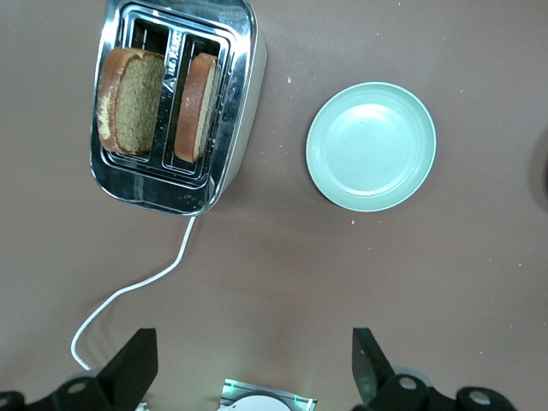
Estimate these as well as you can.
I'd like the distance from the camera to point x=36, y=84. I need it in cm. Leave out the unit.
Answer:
51.4
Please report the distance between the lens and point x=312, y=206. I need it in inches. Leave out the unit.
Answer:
22.2
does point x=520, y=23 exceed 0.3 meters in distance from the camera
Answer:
yes
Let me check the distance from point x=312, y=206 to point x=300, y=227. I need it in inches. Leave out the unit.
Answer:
1.7
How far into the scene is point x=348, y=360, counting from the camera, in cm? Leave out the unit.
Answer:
65.8
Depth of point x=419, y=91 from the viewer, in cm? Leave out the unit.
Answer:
50.6
